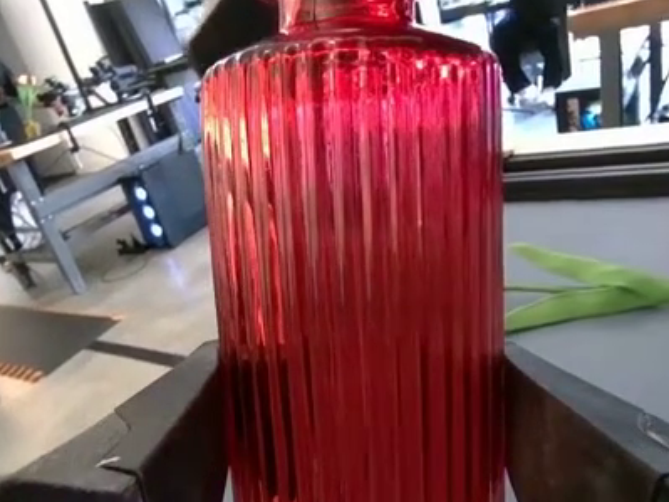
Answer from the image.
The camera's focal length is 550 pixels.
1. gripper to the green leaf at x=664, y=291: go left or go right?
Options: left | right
right
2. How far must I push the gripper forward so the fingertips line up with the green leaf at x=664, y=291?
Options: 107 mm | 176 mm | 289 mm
176 mm
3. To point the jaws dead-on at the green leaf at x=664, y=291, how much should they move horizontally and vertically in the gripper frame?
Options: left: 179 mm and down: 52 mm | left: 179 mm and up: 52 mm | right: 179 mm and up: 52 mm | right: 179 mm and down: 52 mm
right: 179 mm and down: 52 mm
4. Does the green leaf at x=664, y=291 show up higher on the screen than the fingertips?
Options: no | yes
yes
